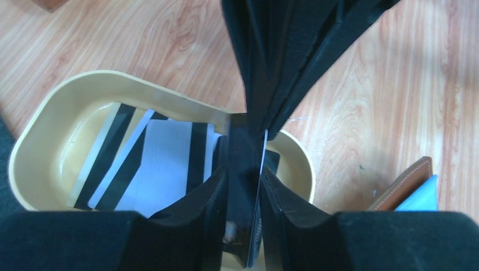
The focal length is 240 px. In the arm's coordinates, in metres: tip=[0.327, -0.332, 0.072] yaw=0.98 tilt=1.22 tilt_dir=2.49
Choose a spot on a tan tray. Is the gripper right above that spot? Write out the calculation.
Tan tray: pixel (53, 144)
Where the gripper would land: (242, 168)
Gap right in the picture ~ -0.133 m
Gap up in the picture ~ 0.019 m
Picture right, in the arm's axes = (cos(yaw), sin(yaw)) = (cos(0.98), sin(0.98)) = (0.557, 0.830)
Picture up, in the arm's axes = (-sin(yaw), cos(yaw)) = (-0.830, 0.557)
Move = gap right * picture right + gap up * picture up = -0.133 * (0.557, 0.830) + 0.019 * (-0.830, 0.557) = (-0.090, -0.100) m
Target = tip + move = (0.327, -0.332) + (-0.090, -0.100) = (0.237, -0.432) m
Length of the move = sqrt((-0.090)**2 + (-0.100)**2) = 0.135 m
Lined up (within 0.02 m)? 0.135 >= 0.02, so no
